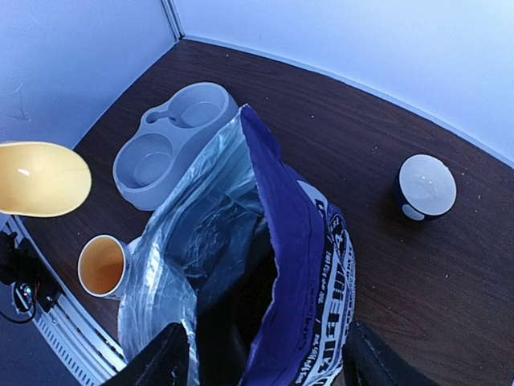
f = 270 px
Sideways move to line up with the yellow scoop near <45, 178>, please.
168 mm to the left
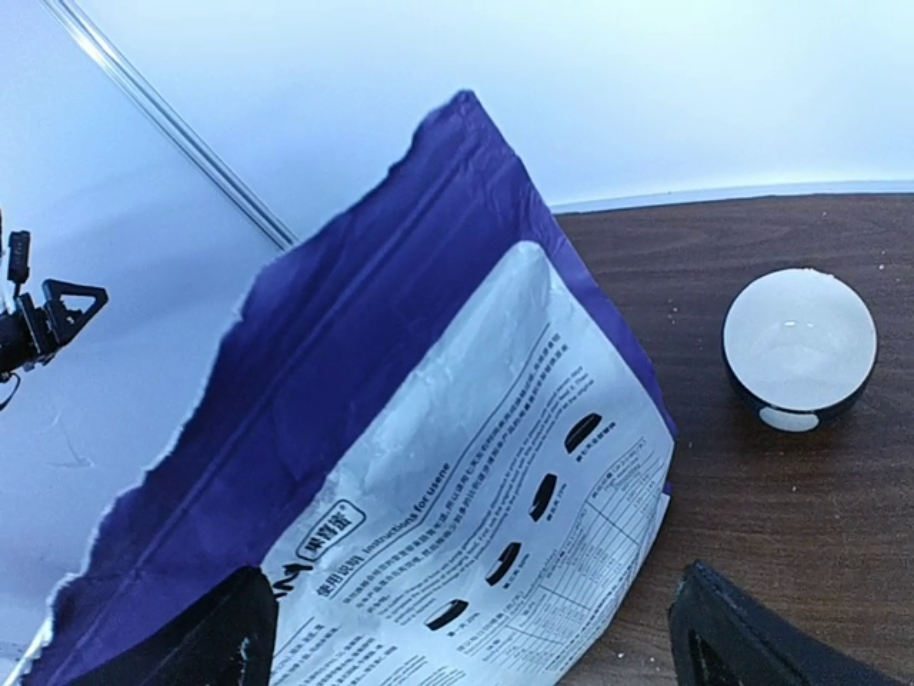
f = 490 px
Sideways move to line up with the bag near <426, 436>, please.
12 mm to the left
